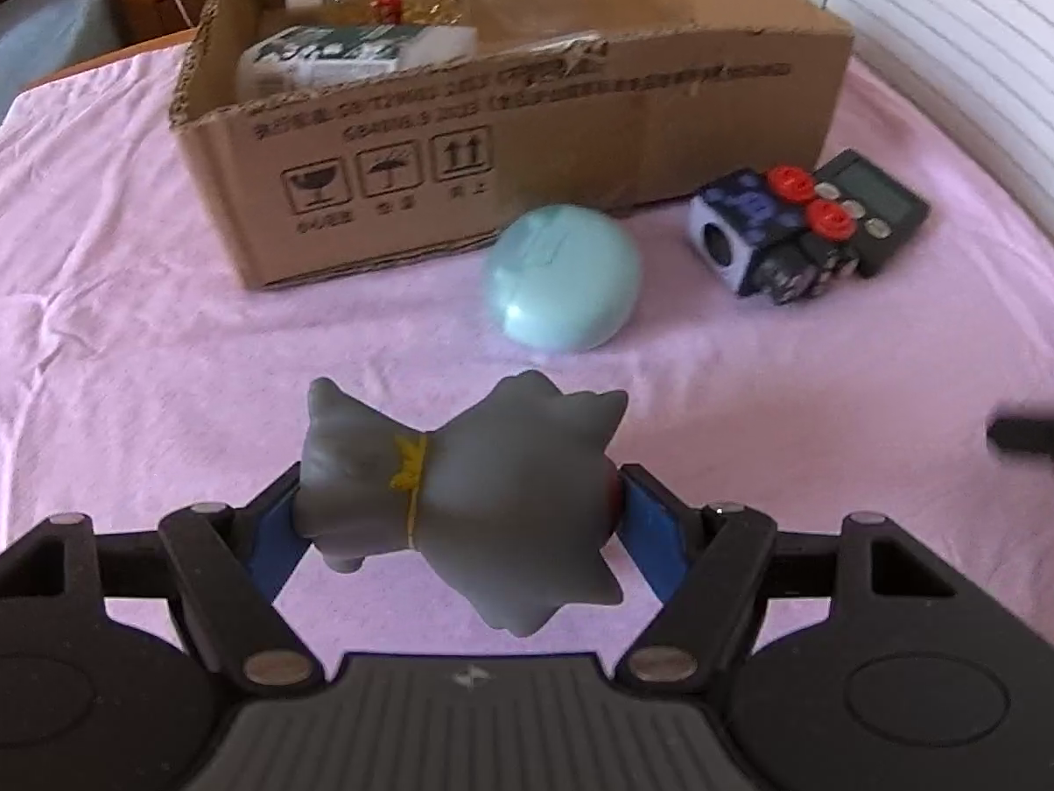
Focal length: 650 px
To lose sight of the pink cloth seen at (128, 346) as quickly as possible by panning, which way should the camera go, left or right?
Options: left | right
right
To slide the flat black timer away from the centre of the photo, which side of it should I push, left or right?
Options: right | left
left
Which way should the flat black timer slide to reach the farther side edge of the photo, right or left?
Options: left | right
left
If the camera were level and pointing due south, would the pink cloth seen at (128, 346) be toward the west or east?
Options: east | west
east
